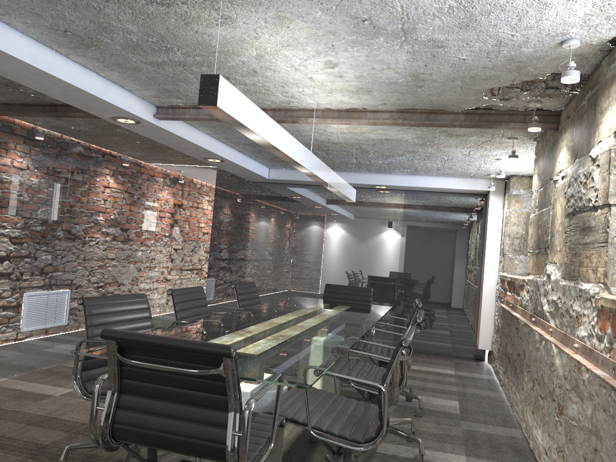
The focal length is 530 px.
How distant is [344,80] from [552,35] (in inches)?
46.4

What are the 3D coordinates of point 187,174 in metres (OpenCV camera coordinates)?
(-1.49, -0.70, 6.57)

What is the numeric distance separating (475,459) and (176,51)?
2.89 m

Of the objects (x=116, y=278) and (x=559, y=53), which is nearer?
(x=559, y=53)

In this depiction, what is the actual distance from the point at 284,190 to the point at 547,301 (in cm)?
439

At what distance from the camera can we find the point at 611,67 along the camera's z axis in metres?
2.30

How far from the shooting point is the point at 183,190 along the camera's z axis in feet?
21.3

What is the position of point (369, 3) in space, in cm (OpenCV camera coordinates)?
(24, -91, 212)

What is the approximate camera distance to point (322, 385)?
395 cm

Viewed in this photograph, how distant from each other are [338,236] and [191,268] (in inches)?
76.5

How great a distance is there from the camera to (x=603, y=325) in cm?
211

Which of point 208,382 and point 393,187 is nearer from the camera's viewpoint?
point 208,382

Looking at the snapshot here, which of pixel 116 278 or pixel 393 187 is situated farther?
pixel 393 187

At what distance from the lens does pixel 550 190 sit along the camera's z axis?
11.4 feet

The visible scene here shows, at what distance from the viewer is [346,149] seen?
16.9 feet

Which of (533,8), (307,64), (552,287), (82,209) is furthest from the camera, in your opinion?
(82,209)

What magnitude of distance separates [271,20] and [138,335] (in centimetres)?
147

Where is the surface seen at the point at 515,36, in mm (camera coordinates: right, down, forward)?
(901, -843, 2319)

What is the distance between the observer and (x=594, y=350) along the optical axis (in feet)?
7.04

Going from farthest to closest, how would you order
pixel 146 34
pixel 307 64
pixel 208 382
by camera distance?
1. pixel 307 64
2. pixel 146 34
3. pixel 208 382

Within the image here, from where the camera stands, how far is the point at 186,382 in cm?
177

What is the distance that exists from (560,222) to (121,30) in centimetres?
261

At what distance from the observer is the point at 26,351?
165 inches
